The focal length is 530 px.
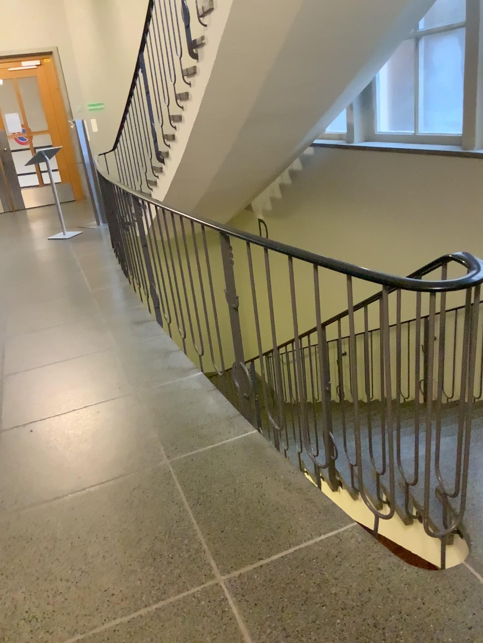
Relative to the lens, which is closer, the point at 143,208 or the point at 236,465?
the point at 236,465

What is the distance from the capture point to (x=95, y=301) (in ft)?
14.2

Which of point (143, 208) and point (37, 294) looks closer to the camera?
point (143, 208)

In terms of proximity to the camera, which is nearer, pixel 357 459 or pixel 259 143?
pixel 357 459

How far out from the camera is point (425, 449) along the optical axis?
1756 millimetres

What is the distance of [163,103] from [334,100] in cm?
152

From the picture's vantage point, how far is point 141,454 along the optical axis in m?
2.33

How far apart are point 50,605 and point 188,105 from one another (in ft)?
12.3

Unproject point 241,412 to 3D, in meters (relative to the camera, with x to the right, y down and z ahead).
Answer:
(0.01, 0.47, 2.55)

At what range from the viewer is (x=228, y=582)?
1647 mm

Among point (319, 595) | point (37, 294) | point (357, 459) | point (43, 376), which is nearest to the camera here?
point (319, 595)

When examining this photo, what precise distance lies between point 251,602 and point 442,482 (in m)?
1.00

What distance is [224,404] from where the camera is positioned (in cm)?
265

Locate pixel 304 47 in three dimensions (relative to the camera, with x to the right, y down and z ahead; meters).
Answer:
(0.43, -1.78, 3.56)

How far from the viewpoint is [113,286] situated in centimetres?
462

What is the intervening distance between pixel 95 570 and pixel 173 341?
1.67 meters

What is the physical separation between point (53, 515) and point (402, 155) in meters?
3.92

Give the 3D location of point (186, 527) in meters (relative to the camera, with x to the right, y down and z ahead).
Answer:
(-0.19, 0.76, 1.89)

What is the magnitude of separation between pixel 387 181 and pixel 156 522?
3.94m

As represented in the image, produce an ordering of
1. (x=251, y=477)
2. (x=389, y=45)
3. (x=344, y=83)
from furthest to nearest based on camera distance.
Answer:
(x=344, y=83) → (x=389, y=45) → (x=251, y=477)

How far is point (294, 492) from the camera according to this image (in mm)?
1996

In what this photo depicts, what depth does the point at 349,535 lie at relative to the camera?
1.76 m

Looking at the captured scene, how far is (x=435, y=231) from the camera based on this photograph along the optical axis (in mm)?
4551
